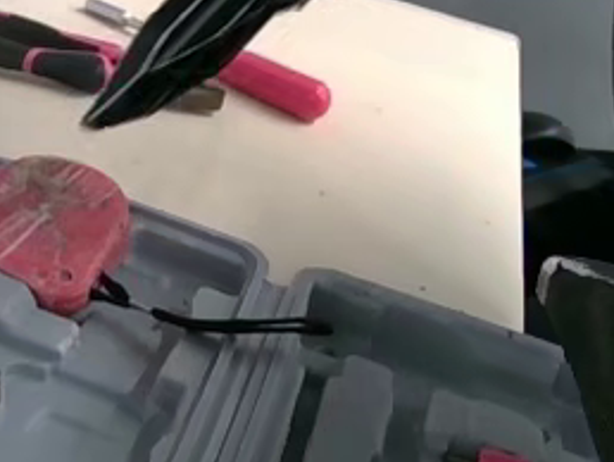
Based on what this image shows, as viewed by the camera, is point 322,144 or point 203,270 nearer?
point 203,270

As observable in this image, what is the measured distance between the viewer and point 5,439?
22.9 centimetres

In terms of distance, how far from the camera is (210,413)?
251 millimetres

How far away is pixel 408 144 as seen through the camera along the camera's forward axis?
0.495 m

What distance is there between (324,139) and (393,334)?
0.579 ft

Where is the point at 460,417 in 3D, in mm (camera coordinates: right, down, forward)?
(45, 55, 293)

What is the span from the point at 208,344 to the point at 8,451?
0.074m

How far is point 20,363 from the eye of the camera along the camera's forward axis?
25.3cm

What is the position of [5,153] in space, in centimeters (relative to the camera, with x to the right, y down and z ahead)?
(-12.1, -3.2, 36.9)

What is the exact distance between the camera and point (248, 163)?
428 mm

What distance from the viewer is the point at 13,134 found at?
38.5cm

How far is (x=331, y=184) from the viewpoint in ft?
1.422

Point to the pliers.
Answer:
[94, 60]

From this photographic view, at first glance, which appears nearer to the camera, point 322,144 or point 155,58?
point 155,58

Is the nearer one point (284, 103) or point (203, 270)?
point (203, 270)

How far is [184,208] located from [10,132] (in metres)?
0.084

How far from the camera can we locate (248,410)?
0.856 ft

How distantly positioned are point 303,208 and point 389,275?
0.052m
